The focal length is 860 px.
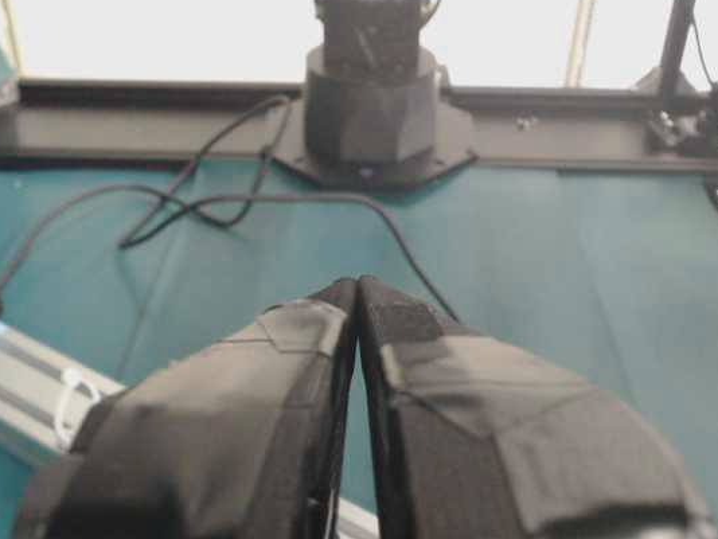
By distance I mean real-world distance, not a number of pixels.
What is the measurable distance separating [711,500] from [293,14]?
102.1cm

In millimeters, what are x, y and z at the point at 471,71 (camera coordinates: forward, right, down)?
(1346, 177, -312)

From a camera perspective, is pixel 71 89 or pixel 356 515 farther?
pixel 71 89

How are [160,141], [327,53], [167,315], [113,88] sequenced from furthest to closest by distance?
1. [113,88]
2. [160,141]
3. [327,53]
4. [167,315]

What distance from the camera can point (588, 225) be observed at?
2.345ft

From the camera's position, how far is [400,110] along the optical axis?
0.748m

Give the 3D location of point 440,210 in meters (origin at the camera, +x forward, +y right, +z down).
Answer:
(0.730, 0.069, -0.051)

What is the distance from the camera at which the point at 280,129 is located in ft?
2.713

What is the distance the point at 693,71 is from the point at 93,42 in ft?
2.895

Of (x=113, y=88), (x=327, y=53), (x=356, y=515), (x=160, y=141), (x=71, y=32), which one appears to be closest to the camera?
(x=356, y=515)

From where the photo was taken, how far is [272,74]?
1358 millimetres

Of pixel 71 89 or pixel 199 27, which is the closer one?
pixel 71 89

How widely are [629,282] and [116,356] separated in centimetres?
37.8

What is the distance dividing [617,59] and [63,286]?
1009 millimetres

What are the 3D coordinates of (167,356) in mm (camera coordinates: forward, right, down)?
(572, -127, 58)

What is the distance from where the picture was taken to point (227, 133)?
0.847 meters

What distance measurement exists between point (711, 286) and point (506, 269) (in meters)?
0.155

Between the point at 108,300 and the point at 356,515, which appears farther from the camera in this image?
the point at 108,300

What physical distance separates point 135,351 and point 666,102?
2.034 feet

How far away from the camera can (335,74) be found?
74.0 centimetres

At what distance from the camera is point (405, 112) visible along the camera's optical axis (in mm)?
751

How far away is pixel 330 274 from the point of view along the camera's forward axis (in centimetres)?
65.2

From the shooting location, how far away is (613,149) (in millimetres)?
832
